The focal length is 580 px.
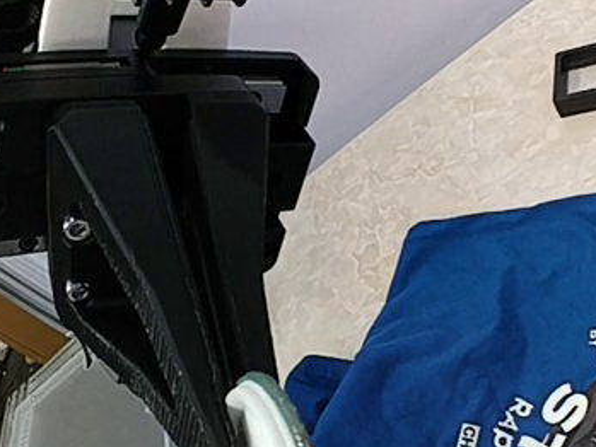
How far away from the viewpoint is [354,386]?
1.230 feet

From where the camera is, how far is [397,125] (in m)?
0.633

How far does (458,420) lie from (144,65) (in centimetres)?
30.3

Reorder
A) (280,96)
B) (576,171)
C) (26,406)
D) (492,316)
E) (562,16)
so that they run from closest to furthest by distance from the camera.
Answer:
(280,96) → (492,316) → (576,171) → (562,16) → (26,406)

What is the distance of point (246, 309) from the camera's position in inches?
4.24

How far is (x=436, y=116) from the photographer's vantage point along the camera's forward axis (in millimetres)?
594

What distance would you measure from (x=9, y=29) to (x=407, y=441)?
0.319m

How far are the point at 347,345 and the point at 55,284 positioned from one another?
1.223 feet

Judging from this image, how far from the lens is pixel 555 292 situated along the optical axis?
1.233 feet

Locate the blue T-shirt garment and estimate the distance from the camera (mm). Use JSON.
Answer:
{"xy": [576, 348], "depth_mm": 343}

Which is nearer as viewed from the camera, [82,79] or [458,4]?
[82,79]

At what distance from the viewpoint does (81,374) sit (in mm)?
785

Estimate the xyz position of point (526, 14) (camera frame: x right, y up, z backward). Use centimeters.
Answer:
(25.7, 23.9, -59.6)

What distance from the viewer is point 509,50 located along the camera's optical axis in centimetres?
57.7

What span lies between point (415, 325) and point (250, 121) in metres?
0.322

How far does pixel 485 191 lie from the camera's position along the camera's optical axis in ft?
1.598

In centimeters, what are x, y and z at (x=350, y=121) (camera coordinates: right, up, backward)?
(6.6, 12.7, -71.8)

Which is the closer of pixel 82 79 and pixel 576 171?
pixel 82 79
